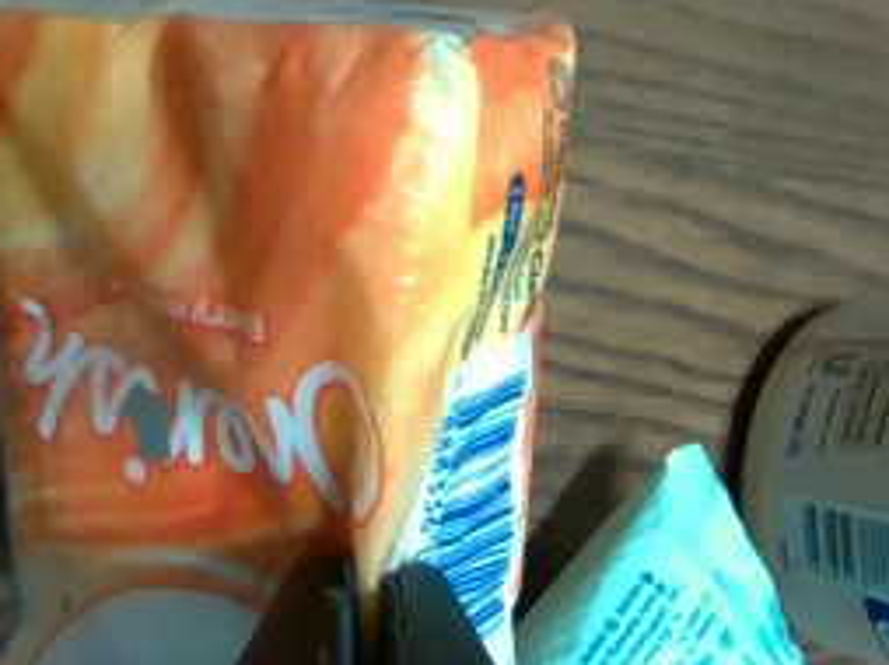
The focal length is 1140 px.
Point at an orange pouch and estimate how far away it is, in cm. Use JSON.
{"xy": [271, 166], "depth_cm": 9.1}
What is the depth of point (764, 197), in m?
0.219
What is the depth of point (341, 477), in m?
0.093
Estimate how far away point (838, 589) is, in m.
0.192
